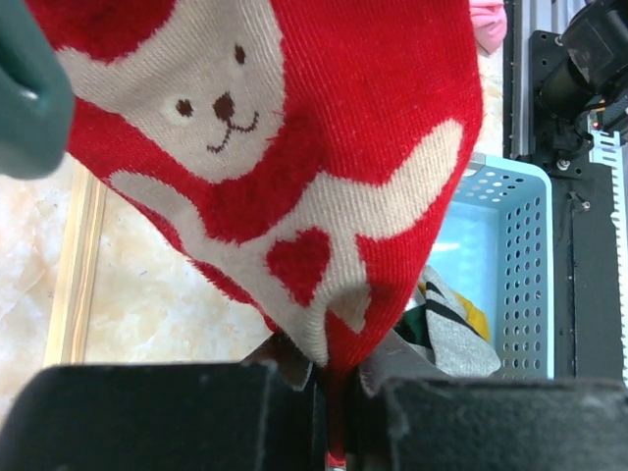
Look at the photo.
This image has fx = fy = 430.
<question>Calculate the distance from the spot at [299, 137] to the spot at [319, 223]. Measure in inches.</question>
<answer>approx. 0.5 inches</answer>
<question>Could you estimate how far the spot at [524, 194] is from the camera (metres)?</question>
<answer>approx. 0.406 metres</answer>
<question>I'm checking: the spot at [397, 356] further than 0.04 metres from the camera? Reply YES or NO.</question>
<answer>YES</answer>
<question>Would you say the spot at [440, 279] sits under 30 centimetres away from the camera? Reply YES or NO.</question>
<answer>NO</answer>
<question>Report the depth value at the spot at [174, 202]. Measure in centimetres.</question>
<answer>approx. 9.0 centimetres</answer>
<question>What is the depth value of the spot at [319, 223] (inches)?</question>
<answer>approx. 2.6 inches</answer>
